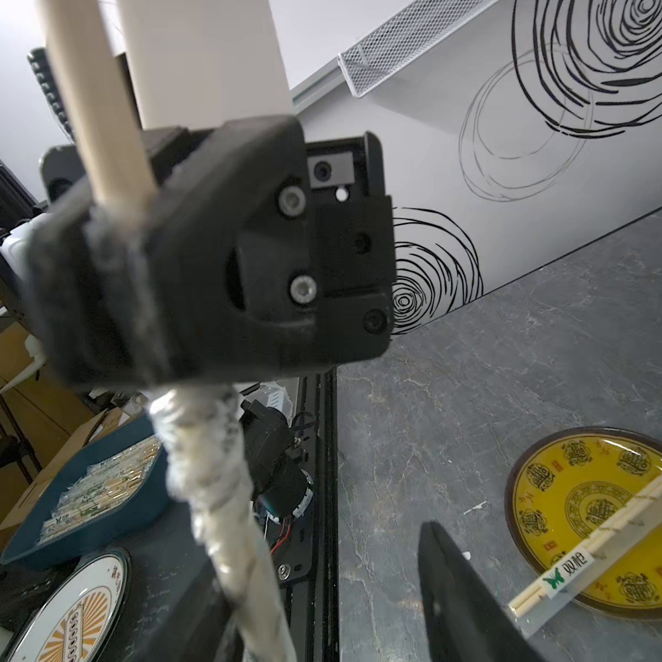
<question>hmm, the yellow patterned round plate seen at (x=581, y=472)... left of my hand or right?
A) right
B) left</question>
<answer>A</answer>
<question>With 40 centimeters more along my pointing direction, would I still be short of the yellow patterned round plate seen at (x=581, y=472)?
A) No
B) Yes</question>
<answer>A</answer>
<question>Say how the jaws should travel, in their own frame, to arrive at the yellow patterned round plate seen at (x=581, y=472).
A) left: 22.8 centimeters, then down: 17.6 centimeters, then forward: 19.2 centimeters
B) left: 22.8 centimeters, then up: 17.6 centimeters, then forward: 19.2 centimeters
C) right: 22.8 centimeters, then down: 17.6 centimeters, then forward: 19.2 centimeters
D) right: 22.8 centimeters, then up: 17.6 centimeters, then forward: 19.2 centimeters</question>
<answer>C</answer>
